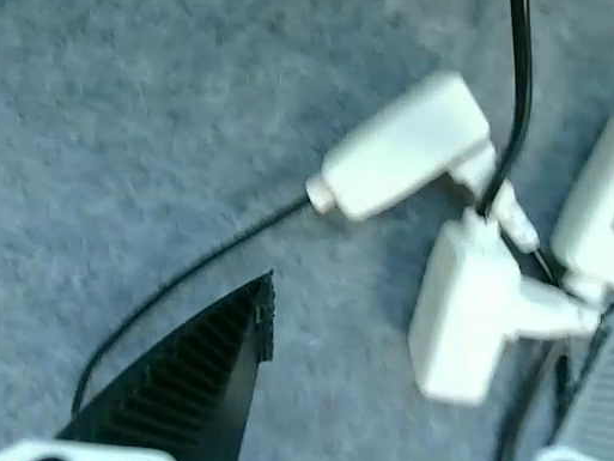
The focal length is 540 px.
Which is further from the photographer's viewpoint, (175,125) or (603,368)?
(175,125)

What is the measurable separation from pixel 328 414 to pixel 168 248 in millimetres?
89

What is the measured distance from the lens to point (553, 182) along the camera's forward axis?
189mm

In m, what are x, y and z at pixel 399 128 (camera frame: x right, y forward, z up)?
(0.027, 0.160, 0.030)

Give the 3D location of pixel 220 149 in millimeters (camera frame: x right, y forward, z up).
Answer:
(-32, 198, 30)

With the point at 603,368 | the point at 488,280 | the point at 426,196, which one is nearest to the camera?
the point at 603,368

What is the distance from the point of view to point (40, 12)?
19.6 centimetres

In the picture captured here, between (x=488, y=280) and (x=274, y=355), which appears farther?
(x=274, y=355)

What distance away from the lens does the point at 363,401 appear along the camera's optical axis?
21.0 centimetres

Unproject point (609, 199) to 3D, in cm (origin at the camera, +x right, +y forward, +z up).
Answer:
(9.1, 16.4, 0.9)

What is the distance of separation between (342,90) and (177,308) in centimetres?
10.4

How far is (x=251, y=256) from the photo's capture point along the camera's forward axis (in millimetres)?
204

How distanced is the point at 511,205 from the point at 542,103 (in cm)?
3.9

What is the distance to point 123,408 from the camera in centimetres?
8.8

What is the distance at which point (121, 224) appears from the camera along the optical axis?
207mm

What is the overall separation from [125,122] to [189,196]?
36 mm

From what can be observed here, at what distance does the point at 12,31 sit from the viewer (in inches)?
7.79

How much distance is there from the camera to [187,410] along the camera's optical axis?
9.2cm

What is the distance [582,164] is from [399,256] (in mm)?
69

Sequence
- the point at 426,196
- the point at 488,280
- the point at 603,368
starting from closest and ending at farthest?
the point at 603,368 < the point at 488,280 < the point at 426,196

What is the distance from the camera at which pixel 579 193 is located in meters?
0.18

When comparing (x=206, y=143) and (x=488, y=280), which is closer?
(x=488, y=280)

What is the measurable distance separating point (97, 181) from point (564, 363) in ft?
0.61
